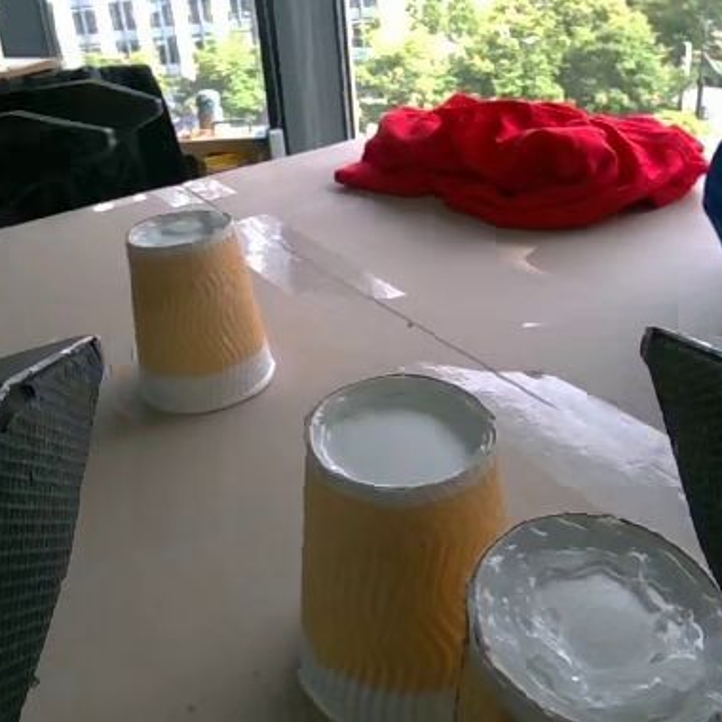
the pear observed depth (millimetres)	Not in frame
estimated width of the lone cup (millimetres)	60
